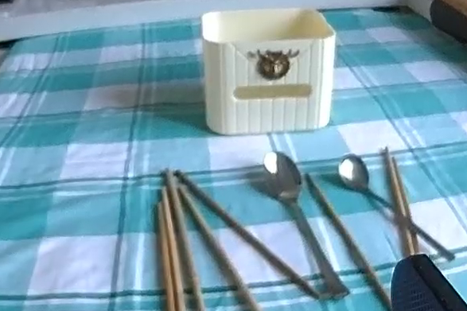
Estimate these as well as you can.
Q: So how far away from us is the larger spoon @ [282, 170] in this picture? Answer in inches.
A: 20.3 in.
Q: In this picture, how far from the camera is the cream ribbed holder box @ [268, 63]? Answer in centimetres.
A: 57.1 cm.
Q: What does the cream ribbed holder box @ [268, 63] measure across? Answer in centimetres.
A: 15.7 cm.
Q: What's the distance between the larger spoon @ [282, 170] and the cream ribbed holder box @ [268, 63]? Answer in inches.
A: 5.2 in.
